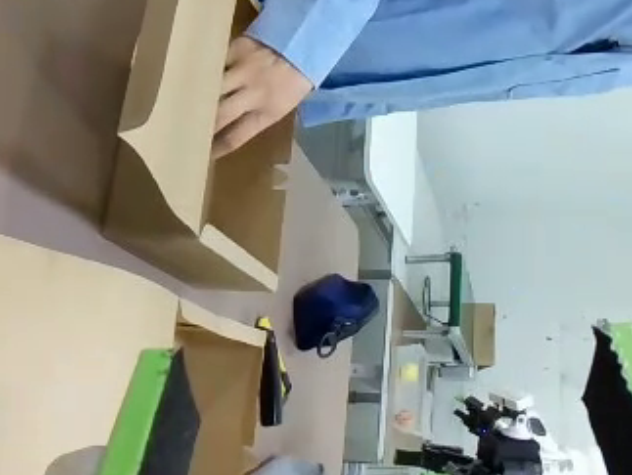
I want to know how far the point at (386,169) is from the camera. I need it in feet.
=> 5.6 feet
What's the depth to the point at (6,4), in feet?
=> 1.4 feet
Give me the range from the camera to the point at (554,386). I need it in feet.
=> 11.0 feet
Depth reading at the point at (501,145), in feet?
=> 11.4 feet
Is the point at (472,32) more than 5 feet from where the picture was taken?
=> Nope
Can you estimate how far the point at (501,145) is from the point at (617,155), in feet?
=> 2.0 feet
